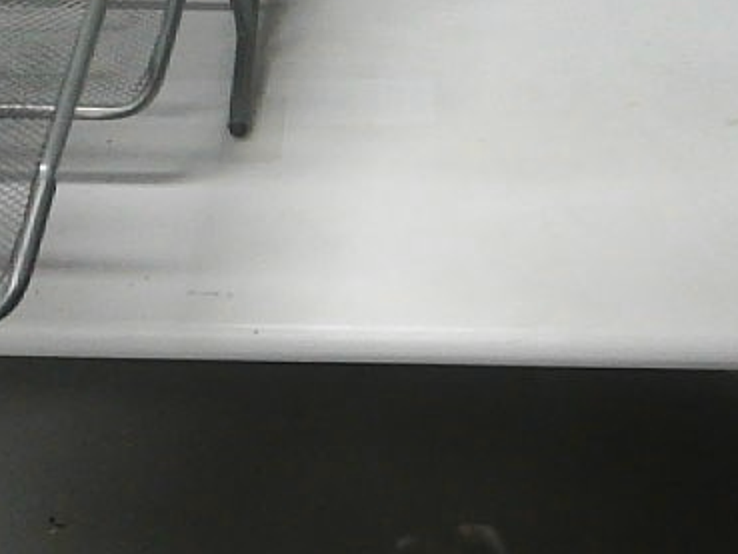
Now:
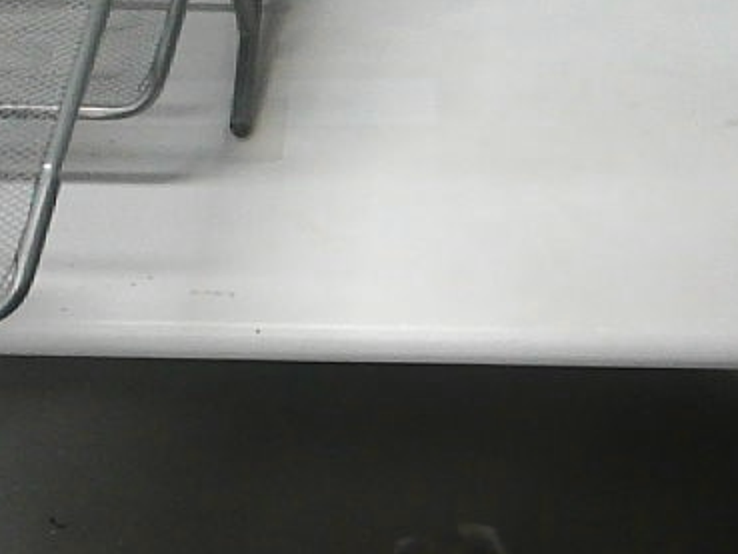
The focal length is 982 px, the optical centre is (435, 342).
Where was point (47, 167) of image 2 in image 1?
[42, 167]
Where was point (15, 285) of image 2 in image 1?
[11, 286]
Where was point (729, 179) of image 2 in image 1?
[728, 178]
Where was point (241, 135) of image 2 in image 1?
[239, 134]
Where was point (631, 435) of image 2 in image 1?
[631, 434]
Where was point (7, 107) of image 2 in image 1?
[3, 106]
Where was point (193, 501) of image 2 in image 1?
[192, 500]
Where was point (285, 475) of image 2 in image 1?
[284, 474]
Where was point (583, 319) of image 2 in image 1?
[581, 319]
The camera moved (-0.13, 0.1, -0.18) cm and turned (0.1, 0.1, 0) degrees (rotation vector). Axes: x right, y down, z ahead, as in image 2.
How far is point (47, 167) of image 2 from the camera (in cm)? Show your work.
Match in image 1: (42, 167)
Lens distortion: small
Without the rotation = (42, 167) rotated by (-0.1, -0.1, 0) degrees = (40, 169)
Disparity in x = 40 − 47 = -7 px, too small to triangulate
Estimated depth ≈ 34.2 cm
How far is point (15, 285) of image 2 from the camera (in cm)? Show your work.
Match in image 1: (11, 286)
Lens distortion: small
Without the rotation = (11, 286) rotated by (-0.1, -0.1, 0) degrees = (9, 288)
Disparity in x = 9 − 15 = -6 px, too small to triangulate
Estimated depth ≈ 33.6 cm
